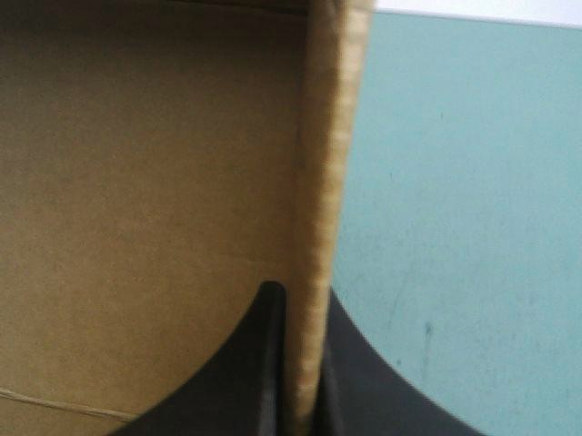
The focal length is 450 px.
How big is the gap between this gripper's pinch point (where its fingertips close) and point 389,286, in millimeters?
276

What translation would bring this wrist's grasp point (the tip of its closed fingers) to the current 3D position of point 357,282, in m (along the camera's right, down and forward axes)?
(0.056, 0.041, 0.261)

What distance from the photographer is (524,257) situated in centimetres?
38.7

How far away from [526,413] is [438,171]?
0.208 metres

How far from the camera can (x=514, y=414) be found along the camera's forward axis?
0.342m

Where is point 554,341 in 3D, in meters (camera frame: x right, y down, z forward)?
(0.210, 0.115, 0.361)

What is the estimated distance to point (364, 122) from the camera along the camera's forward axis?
0.447 meters

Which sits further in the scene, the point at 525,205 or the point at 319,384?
the point at 525,205

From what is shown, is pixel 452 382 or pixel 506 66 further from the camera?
pixel 506 66

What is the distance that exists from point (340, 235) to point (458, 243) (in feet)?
0.336

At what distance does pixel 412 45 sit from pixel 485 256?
0.236 meters

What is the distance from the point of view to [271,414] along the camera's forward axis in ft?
0.215

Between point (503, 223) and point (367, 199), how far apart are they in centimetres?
12.0

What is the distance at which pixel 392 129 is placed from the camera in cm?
44.3

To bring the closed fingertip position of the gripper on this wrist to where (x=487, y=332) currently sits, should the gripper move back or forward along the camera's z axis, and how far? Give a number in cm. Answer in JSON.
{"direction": "forward", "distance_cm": 24.2}

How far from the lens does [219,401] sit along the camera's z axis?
0.221 feet

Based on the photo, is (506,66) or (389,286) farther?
(506,66)

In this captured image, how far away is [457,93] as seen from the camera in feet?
1.500

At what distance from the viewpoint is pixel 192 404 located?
0.066 m

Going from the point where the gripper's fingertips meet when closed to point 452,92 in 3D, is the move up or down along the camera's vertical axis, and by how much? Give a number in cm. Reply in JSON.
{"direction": "up", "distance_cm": 13.9}

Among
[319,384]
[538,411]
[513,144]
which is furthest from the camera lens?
[513,144]

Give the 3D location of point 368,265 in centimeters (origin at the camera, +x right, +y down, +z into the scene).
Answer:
(6.8, 6.0, 38.9)

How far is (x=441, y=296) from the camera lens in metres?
0.377

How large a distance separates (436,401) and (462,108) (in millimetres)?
272

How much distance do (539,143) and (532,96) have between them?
0.055 m

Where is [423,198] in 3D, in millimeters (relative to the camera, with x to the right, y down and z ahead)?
(122, 1, 412)

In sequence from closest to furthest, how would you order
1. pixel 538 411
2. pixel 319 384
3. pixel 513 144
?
pixel 319 384 → pixel 538 411 → pixel 513 144
